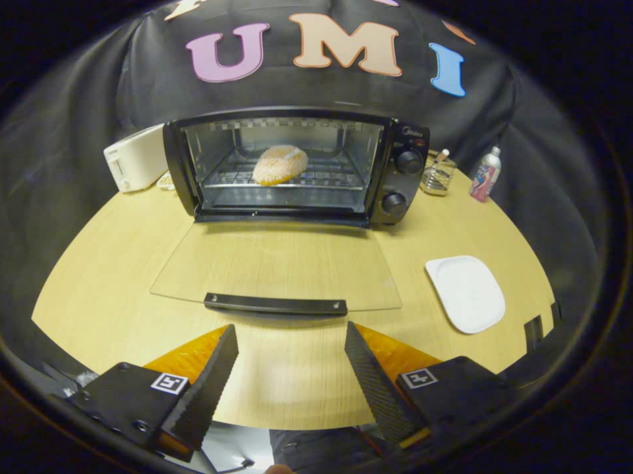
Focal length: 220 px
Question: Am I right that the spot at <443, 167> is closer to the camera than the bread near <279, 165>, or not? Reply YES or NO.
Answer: NO.

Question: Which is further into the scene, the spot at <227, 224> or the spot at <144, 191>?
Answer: The spot at <144, 191>.

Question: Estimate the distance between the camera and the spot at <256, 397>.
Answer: 14.6 cm.

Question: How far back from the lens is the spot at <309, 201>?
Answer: 31.8 cm.

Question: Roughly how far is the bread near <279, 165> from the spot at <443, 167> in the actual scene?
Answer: 38.8 cm.

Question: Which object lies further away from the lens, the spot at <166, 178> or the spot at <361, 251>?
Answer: The spot at <166, 178>.

